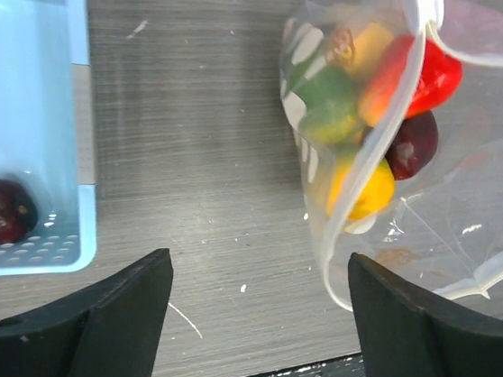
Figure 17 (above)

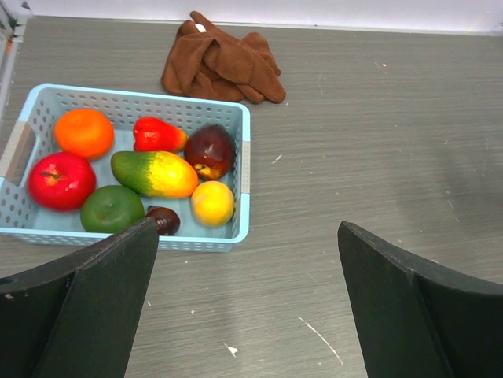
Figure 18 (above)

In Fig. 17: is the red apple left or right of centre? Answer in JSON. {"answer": "left"}
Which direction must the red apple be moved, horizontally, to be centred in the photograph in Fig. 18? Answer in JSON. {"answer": "right"}
